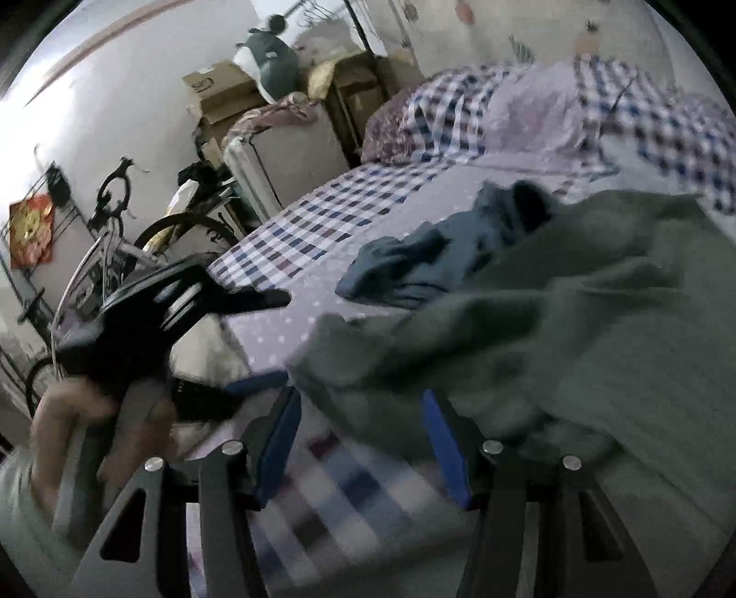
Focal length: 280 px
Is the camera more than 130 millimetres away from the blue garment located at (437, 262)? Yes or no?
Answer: Yes.
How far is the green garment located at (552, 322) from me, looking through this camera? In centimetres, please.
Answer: 16.2 centimetres.
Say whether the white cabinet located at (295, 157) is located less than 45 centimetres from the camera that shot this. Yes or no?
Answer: No.
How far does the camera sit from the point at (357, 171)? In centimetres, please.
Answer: 68.5 centimetres.
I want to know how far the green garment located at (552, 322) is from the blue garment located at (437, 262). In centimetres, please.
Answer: 14.3 centimetres.
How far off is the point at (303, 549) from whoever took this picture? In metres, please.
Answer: 0.148 metres.
